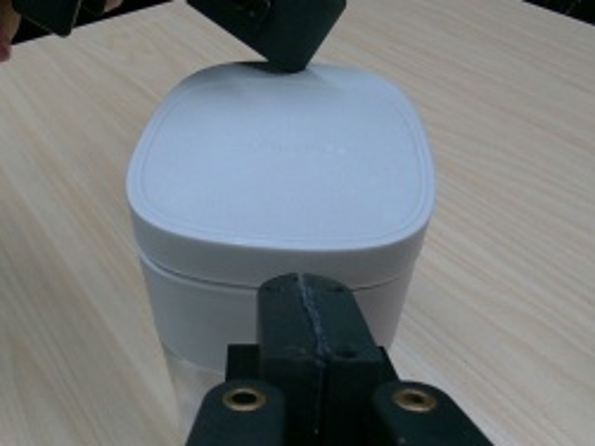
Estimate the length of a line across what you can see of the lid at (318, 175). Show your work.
True size ≈ 7.3 cm
Endpoints: (129, 175), (432, 175)
Apparent size = 432 − 129 = 303 px
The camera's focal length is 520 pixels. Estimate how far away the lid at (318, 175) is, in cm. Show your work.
Depth = focal length × true size / apparent size = 520 × 7.3 / 303 = 12.5 cm
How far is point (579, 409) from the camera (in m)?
0.21
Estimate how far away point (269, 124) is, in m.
0.14
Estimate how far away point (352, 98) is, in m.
0.15
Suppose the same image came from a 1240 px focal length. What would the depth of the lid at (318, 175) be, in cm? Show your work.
Depth = focal length × true size / apparent size = 1240 × 7.3 / 303 = 29.9 cm
